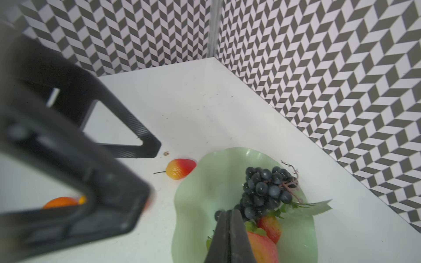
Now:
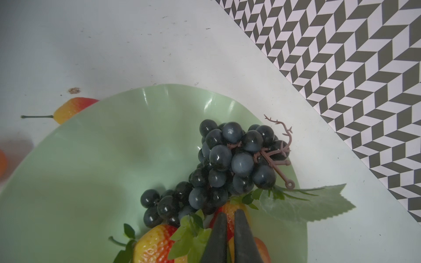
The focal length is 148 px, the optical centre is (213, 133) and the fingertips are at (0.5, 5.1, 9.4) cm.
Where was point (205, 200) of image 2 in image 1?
[254, 213]
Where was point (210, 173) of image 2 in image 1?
[254, 197]
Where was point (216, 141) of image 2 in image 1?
[258, 179]
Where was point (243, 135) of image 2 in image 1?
[272, 175]
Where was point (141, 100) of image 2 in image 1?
[213, 158]
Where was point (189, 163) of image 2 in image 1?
[237, 192]
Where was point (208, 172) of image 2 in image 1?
[253, 197]
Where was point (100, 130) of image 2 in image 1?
[193, 178]
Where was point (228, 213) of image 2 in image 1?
[266, 221]
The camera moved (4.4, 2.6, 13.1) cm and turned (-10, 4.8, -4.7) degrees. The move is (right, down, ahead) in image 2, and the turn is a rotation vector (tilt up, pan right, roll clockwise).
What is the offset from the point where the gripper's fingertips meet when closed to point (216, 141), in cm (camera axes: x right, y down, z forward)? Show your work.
Same point in image 1: (258, 179)
Lens distortion: small
Without the rotation = (258, 179) rotated by (10, -4.8, 4.7) degrees = (241, 154)
Disparity in x = 241 − 216 = 25 px
Pixels from centre = 241 − 213 = 28 px
Depth = (focal length × move right − pixels from centre × move ahead) ÷ disparity = (148 × 4.4 − 28 × 13.1) ÷ 25 = (651.2 − 366.8) ÷ 25 = 284.4 ÷ 25 = 11.4 cm
Right of the camera = (x − centre x) × depth ÷ focal length = (216 − 213) × 11.4 ÷ 148 = 0.2 cm
Down from the camera = (y − centre y) × depth ÷ focal length = (141 − 133) × 11.4 ÷ 148 = 0.6 cm
Offset = (right, down, depth) − fingertips = (0.2, 0.6, 11.4) − (0.5, 5.1, 9.4) = (-0.3, -4.5, 2.0) cm
Between the fingers? no
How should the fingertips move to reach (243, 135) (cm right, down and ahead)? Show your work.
Same point in image 1: (272, 175)
Lens distortion: small, but non-square pixels can throw off triangulation
Estimated depth ≈ 12.2 cm
Right of the camera = (x − centre x) × depth ÷ focal length = (243 − 213) × 12.2 ÷ 148 = 2.5 cm
Down from the camera = (y − centre y) × depth ÷ focal length = (135 − 133) × 12.2 ÷ 148 = 0.2 cm
Offset = (right, down, depth) − fingertips = (2.5, 0.2, 12.2) − (0.5, 5.1, 9.4) = (2.0, -4.9, 2.8) cm
Between the fingers? no
